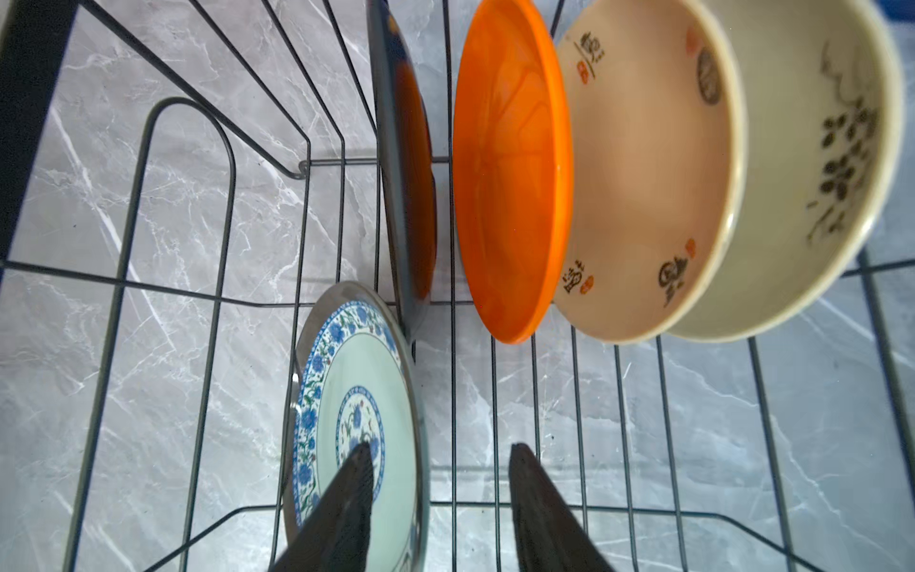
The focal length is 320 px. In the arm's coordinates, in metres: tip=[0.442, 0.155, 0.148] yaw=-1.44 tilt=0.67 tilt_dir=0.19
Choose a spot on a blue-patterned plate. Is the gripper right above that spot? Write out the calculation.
Blue-patterned plate: pixel (354, 403)
Spot straight below the gripper: (451, 396)
Error right in the image ≈ -0.052 m
Error up in the image ≈ 0.003 m
Image right, in the arm's axes = (cos(yaw), sin(yaw)) = (cos(-1.44), sin(-1.44)) = (0.130, -0.991)
Image up, in the arm's axes = (-sin(yaw), cos(yaw)) = (0.991, 0.130)
Move = error right * image right + error up * image up = -0.052 * (0.130, -0.991) + 0.003 * (0.991, 0.130) = (-0.004, 0.052) m
Target = tip + move = (0.442, 0.155) + (-0.004, 0.052) = (0.438, 0.207) m
Length of the move = sqrt((-0.004)^2 + 0.052^2) = 0.052 m
Lined up (within 0.02 m)? 0.052 >= 0.02, so no
